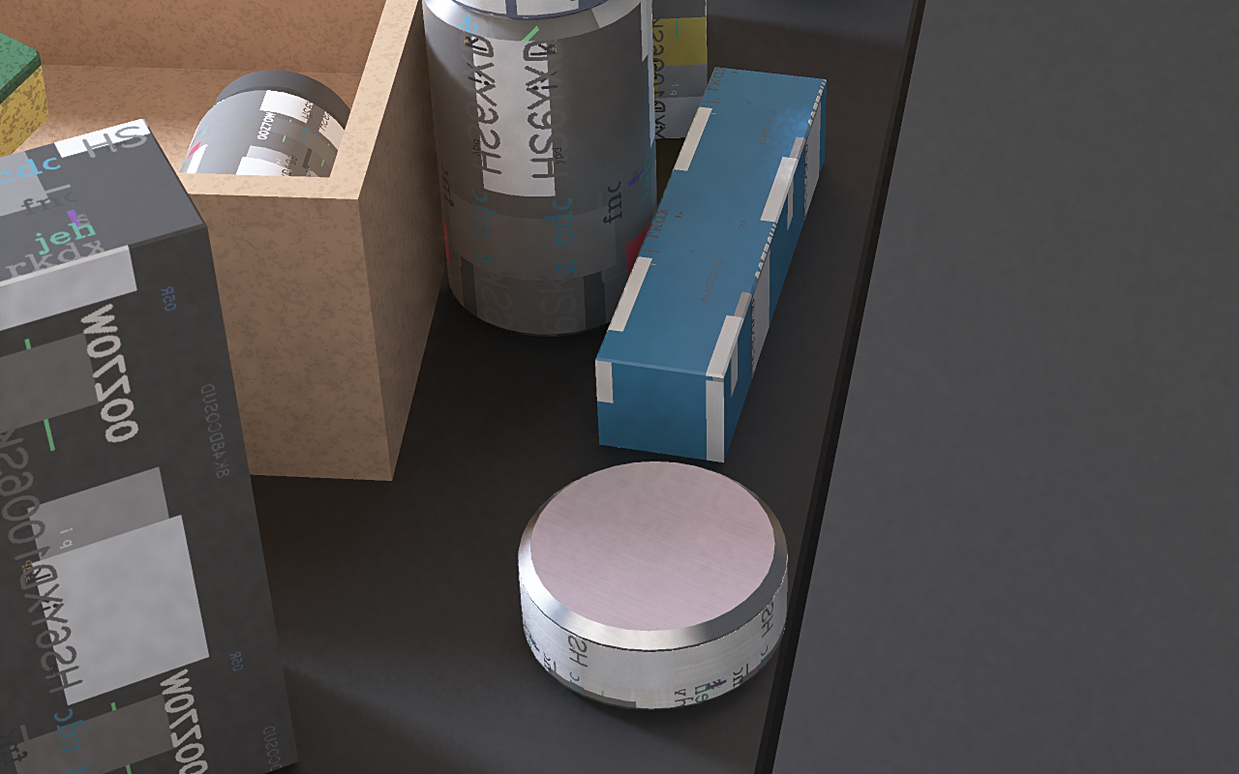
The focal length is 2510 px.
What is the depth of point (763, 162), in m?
0.938
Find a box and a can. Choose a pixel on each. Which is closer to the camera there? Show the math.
Box: pixel (711, 267), depth ≈ 89.0 cm
Can: pixel (653, 585), depth ≈ 77.5 cm
Comparison: 77.5 < 89.0
Closer to the camera: can
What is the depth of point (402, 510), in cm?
85.7
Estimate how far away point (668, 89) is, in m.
1.005
